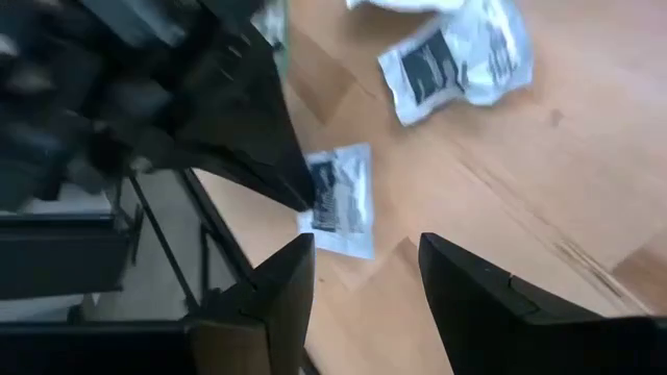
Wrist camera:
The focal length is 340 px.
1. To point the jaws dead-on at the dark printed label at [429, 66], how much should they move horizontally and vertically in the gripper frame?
26 millimetres to the right and 54 millimetres up.
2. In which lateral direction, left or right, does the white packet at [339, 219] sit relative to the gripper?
Looks like left.
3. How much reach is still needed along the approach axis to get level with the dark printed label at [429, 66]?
About 51 millimetres.
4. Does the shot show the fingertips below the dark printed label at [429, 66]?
Yes.
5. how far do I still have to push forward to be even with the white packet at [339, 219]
Looks like 58 millimetres.
